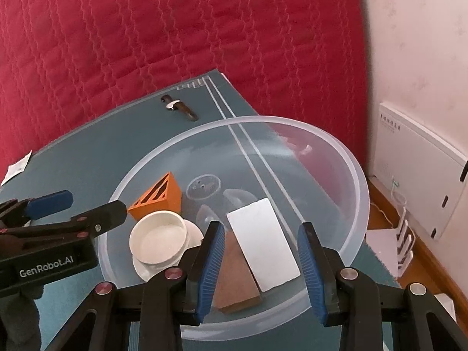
Query: What width must the gripper clear to close on the white block at (x=255, y=224)? Give it in inches. Return JSON.
Result: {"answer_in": 1.2}
Query: what depth is the white block at (x=255, y=224) at
Give it in inches. Return JSON.
Result: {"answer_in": 5.9}
